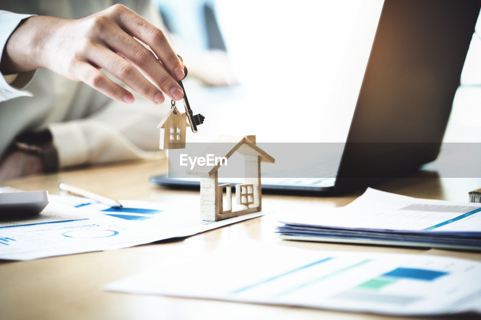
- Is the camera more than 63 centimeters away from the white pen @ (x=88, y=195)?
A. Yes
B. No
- A
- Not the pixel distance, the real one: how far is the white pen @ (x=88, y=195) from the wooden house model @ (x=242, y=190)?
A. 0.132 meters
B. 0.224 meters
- B
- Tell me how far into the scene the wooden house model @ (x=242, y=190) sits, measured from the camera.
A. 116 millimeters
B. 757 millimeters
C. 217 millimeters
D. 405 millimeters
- B
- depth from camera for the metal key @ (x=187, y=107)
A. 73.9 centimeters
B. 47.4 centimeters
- A
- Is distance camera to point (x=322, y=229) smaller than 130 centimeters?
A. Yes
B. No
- A
